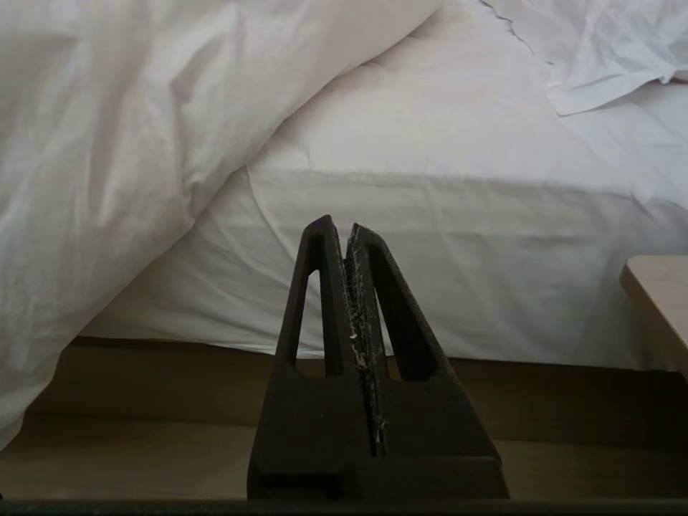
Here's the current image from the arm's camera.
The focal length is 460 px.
If I'm looking through this camera, how far away is point (298, 160)?

0.456 m

How much is the distance from point (176, 278) to point (457, 341)?

0.319 m

Which is more close to camera, point (165, 435) or point (457, 341)?

Point (457, 341)

Along the viewing direction, how far away is point (516, 464)?

0.799 m

please estimate depth for point (176, 278)

0.506 m

Could you tell me how far apart point (298, 160) and point (119, 128) really are?

0.165 m

What's the distance to point (46, 127) from the camera position?

0.356 m

Calculate the distance from point (516, 464) to point (165, 435).

0.613 m

